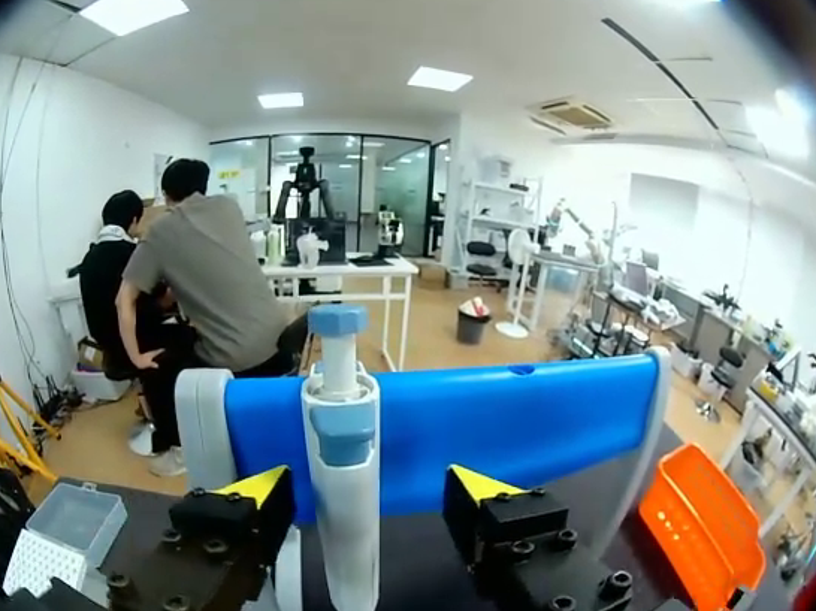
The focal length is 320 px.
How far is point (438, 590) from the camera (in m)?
0.256
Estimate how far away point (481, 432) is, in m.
0.134
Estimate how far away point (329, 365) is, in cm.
9.7
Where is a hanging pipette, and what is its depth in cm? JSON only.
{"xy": [340, 471], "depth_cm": 9.2}
